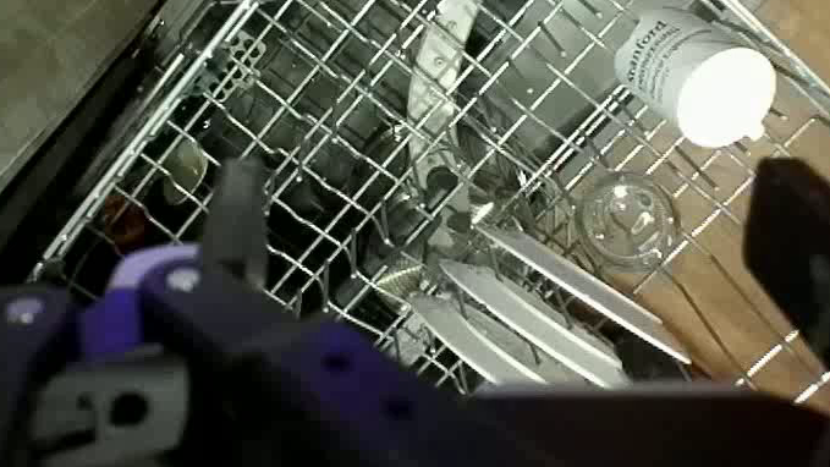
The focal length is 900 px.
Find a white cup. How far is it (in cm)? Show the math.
Pixel: (690, 66)
Edge pixels: (630, 35), (762, 120)
Apparent size = sqrt((762 - 630)^2 + (120 - 35)^2) = 157 px
True size ≈ 11.8 cm
Depth = focal length * true size / apparent size = 900 * 11.8 / 157 = 67.6 cm
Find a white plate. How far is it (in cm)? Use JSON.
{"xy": [609, 301], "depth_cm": 65.7}
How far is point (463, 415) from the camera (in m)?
0.084
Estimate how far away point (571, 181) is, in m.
0.751
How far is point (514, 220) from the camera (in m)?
0.764
